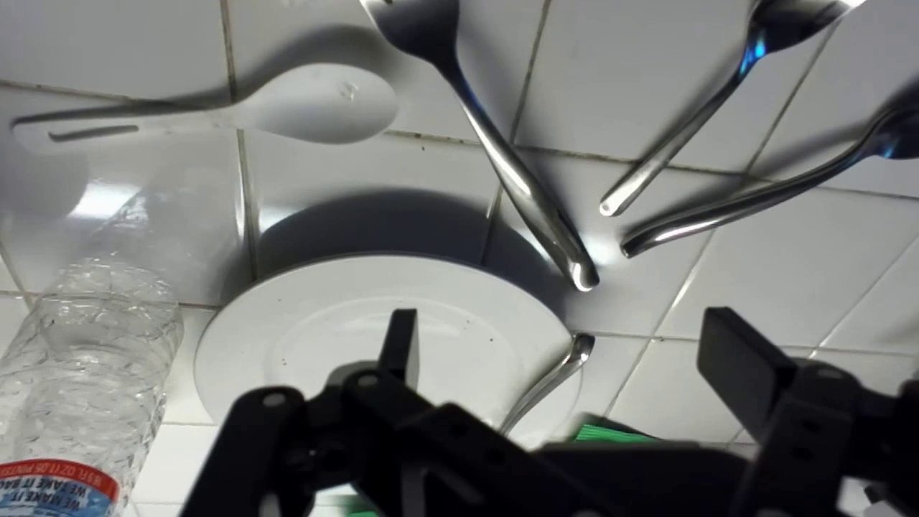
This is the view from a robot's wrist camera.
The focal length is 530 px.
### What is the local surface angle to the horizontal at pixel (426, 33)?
4°

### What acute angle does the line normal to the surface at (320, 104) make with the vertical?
3°

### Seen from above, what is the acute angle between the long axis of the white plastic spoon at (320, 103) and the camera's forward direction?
89°

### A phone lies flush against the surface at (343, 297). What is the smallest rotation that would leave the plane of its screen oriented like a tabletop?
16°

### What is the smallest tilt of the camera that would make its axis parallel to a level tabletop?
49°

